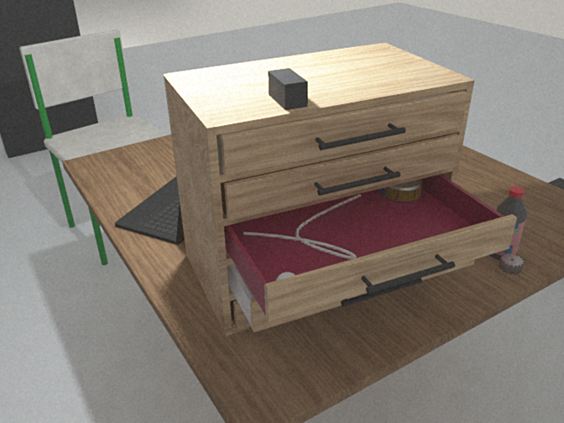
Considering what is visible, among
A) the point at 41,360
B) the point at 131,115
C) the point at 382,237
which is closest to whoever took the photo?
the point at 382,237

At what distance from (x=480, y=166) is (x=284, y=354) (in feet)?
3.204

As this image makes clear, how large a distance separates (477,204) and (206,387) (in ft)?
1.983

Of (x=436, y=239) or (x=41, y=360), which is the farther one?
(x=41, y=360)

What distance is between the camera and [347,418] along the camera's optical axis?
1636 millimetres

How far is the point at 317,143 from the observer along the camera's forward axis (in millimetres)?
916

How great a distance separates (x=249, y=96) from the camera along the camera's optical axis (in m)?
0.949

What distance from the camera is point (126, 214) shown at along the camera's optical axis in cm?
143.5

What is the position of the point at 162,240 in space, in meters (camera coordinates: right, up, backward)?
(-0.301, -0.073, -1.347)

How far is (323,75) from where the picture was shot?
1.042m

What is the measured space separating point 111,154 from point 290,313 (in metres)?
1.160

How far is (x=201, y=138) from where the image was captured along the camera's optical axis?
0.885m

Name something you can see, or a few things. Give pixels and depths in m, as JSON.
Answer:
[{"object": "gear", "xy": [511, 263], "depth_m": 1.218}, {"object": "block", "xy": [288, 88], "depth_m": 0.873}]

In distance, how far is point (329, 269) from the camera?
832mm

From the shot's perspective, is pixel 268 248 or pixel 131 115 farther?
pixel 131 115

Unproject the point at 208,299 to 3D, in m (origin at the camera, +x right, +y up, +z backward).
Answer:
(-0.158, -0.188, -1.153)

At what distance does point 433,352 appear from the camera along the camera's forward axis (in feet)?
6.107

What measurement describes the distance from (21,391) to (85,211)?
1112mm
